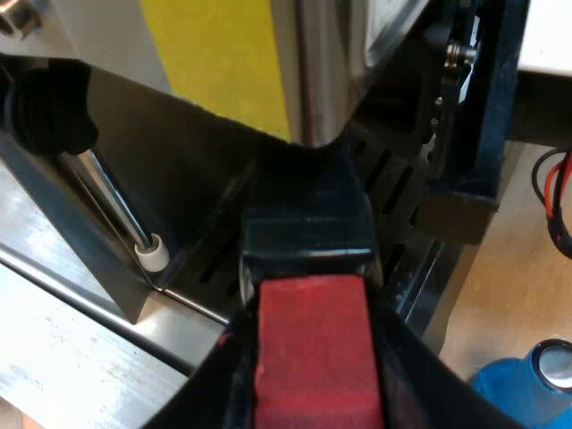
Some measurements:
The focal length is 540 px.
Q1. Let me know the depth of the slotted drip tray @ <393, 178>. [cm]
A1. 30 cm

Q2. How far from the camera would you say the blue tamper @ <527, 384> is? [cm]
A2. 23 cm

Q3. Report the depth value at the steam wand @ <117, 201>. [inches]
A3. 8 in

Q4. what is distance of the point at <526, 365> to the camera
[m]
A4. 0.23 m

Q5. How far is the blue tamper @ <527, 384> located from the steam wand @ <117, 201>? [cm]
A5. 19 cm

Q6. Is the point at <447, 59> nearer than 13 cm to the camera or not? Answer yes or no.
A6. no

